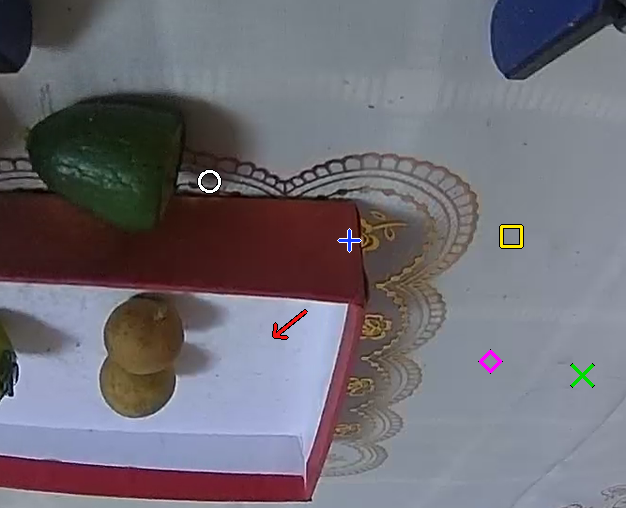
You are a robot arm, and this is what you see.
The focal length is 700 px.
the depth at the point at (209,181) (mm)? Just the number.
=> 188
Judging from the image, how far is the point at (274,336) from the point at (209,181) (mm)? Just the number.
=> 87
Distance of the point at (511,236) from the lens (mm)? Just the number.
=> 214
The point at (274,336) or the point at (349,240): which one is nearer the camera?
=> point at (349,240)
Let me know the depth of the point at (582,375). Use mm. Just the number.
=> 304
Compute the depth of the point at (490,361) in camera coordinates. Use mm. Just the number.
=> 286
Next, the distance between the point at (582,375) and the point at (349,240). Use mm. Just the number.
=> 174
